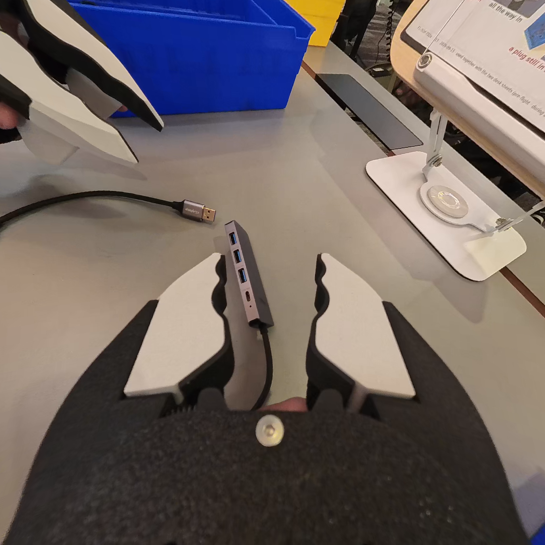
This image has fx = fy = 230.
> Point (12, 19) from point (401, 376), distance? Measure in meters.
The distance is about 0.293 m.
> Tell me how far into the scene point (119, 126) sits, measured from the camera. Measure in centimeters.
Somewhere near 28.7 cm.
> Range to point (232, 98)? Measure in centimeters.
Estimated at 33.6 cm.
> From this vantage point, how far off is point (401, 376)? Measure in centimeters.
Roughly 6.4 cm from the viewpoint.
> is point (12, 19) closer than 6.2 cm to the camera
nope
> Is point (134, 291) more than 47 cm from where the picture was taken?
nope
